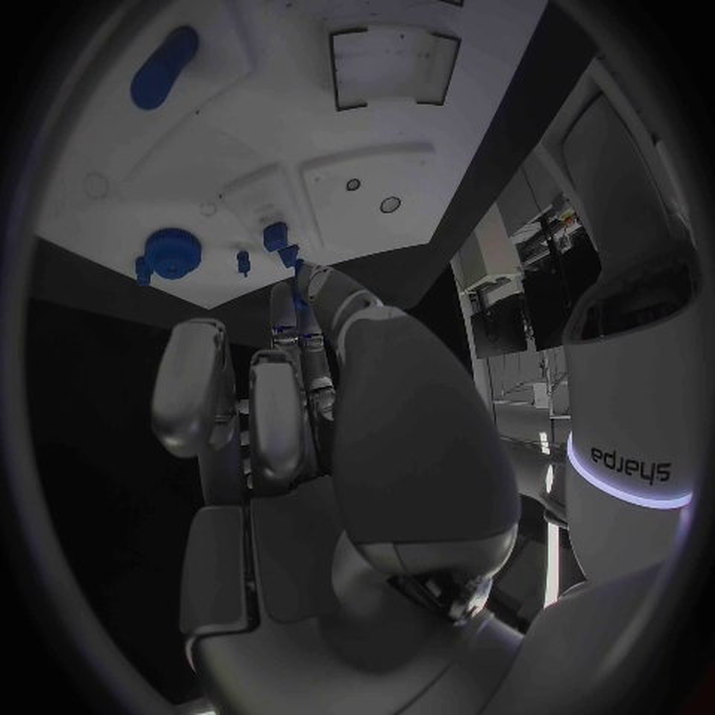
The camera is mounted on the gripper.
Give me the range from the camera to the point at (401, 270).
38.0cm
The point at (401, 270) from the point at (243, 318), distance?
34.2cm
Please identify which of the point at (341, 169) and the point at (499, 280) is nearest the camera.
The point at (341, 169)
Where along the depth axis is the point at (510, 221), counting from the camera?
76.4cm
